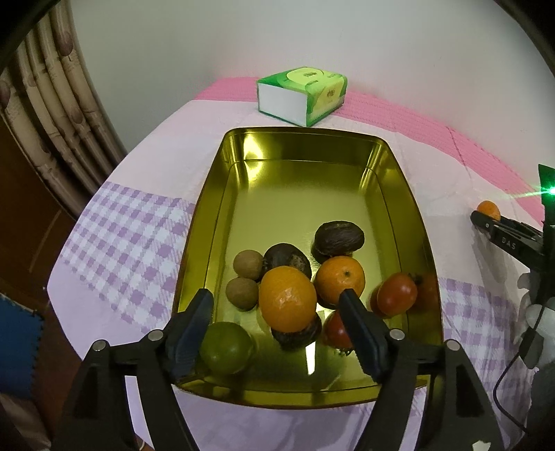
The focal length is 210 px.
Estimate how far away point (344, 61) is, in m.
0.32
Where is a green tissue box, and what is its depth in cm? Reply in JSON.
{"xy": [301, 96], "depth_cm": 24.3}
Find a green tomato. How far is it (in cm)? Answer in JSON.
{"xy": [228, 346], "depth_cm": 11.6}
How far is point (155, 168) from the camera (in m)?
0.25
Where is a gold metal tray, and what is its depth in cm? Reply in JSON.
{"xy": [274, 182], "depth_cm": 22.2}
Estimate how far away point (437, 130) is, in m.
0.31
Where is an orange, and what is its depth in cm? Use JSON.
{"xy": [286, 291], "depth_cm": 11.3}
